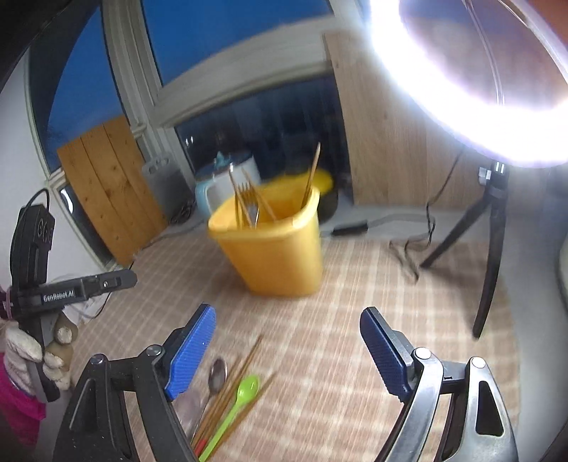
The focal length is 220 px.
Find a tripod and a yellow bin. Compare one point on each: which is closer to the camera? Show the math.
Tripod: at (460, 228), depth ≈ 21.2 cm
Yellow bin: at (277, 257), depth ≈ 26.8 cm
Depths: 21.2 < 26.8
Answer: tripod
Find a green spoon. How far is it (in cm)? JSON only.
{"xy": [247, 390], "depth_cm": 22.5}
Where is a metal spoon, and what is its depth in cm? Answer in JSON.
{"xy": [217, 372], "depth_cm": 25.0}
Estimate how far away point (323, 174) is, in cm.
45.1
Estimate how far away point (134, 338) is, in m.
0.333
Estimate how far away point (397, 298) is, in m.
0.279
